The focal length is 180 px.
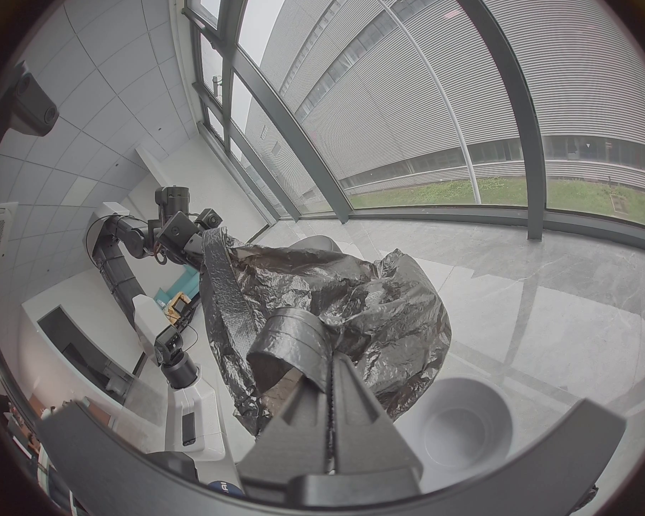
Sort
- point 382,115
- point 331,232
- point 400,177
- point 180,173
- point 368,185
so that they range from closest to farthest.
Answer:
point 382,115, point 400,177, point 368,185, point 331,232, point 180,173

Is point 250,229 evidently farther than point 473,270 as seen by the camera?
Yes

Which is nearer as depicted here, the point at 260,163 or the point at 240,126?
the point at 240,126

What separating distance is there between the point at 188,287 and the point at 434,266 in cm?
346.4

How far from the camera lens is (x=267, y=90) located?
109.0 centimetres

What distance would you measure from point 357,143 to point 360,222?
61.0 centimetres

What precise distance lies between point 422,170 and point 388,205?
1.363 feet

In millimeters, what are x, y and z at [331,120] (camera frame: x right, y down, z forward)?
(55, -884, 1014)

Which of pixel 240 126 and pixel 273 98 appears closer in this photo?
pixel 273 98

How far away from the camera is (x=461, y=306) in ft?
1.62

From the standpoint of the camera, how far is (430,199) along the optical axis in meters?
0.92

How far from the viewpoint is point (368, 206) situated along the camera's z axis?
1412 mm

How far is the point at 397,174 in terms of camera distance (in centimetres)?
98.2

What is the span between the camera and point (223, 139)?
109.95 inches

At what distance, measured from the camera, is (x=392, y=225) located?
1.13m

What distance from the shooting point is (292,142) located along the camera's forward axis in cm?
129.0

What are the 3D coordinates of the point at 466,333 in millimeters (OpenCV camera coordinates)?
(420, 222, 428)

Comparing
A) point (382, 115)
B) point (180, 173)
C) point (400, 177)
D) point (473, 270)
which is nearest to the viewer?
point (473, 270)

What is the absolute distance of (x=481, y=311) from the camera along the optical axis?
1.434 ft

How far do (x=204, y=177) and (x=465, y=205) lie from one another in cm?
401.9

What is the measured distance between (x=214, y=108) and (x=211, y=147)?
118.3 cm

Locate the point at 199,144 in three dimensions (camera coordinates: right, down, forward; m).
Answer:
(-2.456, -2.248, 2.902)

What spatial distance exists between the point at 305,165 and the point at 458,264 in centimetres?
129.0
